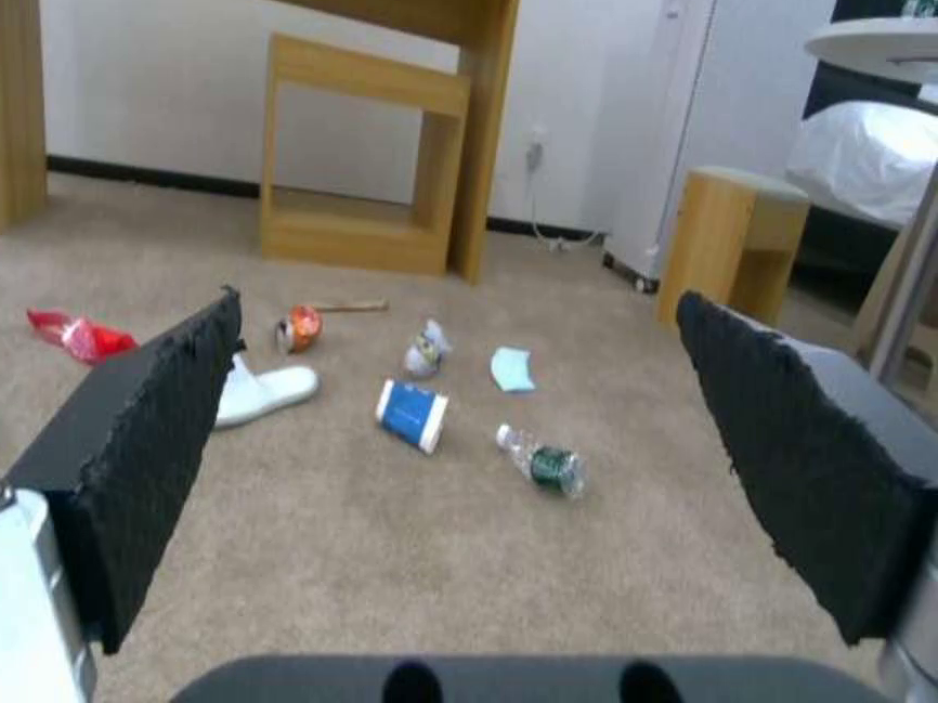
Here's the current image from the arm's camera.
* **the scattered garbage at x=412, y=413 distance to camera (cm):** 92
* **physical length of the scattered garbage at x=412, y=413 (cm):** 12
